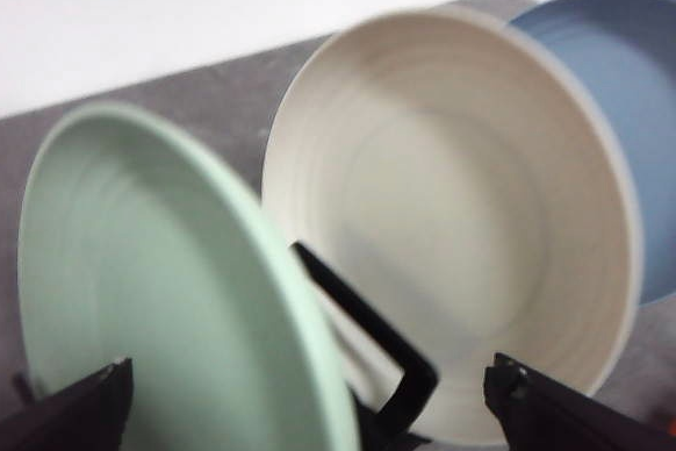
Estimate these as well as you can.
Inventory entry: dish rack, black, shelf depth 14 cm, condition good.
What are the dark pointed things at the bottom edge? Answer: Gripper fingers
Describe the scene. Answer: Three round dishes, one pale green, one cream and one blue, are in view against a grey surface. The green one is tilted on its side near a black bent piece, and the blue one is partly hidden behind the cream one. Dark gripper fingers show at the bottom, and the picture is somewhat blurry.
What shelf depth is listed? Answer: 14 cm
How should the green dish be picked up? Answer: Grip its rim gently
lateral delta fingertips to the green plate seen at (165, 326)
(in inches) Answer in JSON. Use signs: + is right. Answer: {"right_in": -2.3}
